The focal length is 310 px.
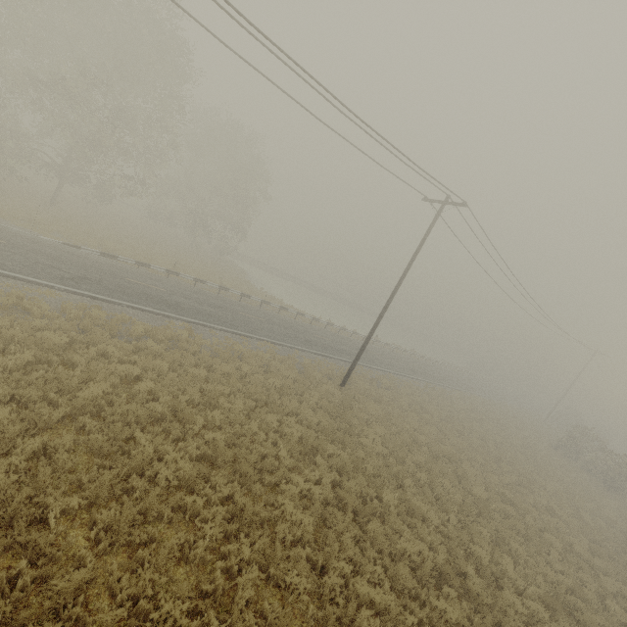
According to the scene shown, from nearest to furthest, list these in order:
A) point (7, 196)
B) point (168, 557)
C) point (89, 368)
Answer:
point (168, 557) < point (89, 368) < point (7, 196)

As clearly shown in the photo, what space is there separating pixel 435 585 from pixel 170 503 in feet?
24.5

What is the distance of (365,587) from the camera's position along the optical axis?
22.8ft

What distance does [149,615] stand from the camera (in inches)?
198

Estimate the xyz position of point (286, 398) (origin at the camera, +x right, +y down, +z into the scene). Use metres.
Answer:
(-1.18, 3.71, 13.72)

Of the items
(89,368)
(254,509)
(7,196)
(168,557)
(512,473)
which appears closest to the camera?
(168,557)

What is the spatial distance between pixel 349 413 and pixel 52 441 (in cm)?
1127

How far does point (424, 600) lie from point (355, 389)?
11.4 m

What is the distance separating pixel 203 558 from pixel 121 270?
1774 cm

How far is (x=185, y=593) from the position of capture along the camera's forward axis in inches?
214

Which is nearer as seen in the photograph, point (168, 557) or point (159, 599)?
point (159, 599)

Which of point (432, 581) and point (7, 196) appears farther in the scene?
point (7, 196)

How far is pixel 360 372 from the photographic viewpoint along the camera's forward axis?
79.3 feet

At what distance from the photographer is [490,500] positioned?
1426 cm

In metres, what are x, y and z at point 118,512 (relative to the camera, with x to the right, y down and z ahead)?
(-3.73, 3.80, 5.98)

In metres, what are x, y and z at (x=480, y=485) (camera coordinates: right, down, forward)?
(8.17, 8.41, 15.33)

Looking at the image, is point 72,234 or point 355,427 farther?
point 72,234

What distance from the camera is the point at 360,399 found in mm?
17891

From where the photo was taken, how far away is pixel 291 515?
334 inches
